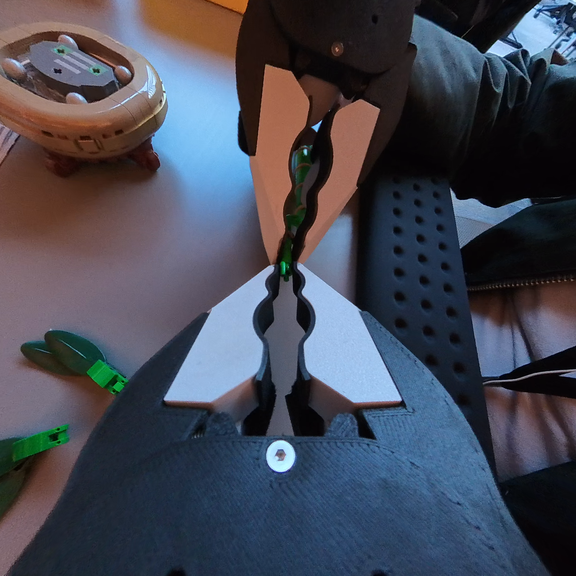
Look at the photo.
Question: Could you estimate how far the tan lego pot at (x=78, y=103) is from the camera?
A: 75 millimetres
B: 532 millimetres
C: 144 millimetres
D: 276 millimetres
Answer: C

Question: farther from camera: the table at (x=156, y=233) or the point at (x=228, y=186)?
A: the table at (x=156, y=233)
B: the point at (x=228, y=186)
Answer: B

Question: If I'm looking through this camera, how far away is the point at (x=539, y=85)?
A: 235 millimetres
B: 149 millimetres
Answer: A

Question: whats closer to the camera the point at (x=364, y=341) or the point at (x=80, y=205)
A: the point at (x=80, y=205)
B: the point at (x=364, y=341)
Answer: B

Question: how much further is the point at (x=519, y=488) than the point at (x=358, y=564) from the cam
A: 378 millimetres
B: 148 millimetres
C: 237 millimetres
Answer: B

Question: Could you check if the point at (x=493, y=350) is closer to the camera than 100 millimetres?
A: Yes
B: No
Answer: B

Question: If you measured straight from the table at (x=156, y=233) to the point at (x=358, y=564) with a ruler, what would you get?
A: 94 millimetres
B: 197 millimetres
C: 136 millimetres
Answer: B

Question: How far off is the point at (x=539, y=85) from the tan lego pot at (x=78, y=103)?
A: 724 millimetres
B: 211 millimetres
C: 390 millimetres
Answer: C

